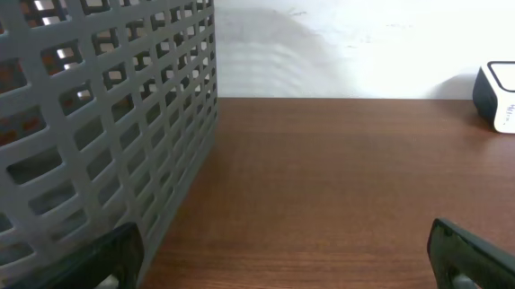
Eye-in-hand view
What up/down adjustment of the end effector, in its own frame, centers it on the grey basket seen at (108, 74)? Answer in a sentence.
Moving 2.4 centimetres up aligns it.

Quick one: lateral offset from the jaws to the grey basket seen at (108, 74)? Tell me briefly.
11.5 centimetres to the left.

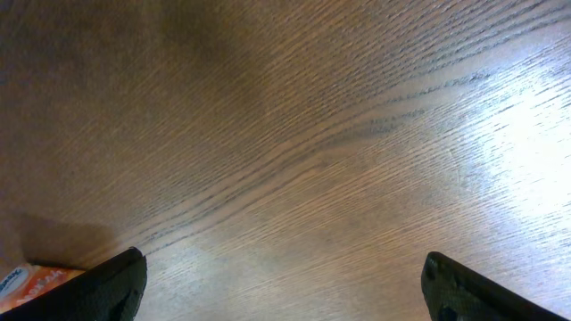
What up/down adjustment of the end effector, in its own frame, centers it on the orange packet seen at (32, 279)? Answer in a sentence.
Moving 12.4 centimetres down aligns it.

Quick one: lateral offset from the jaws to the orange packet seen at (32, 279)? Tell me briefly.
21.4 centimetres to the left.

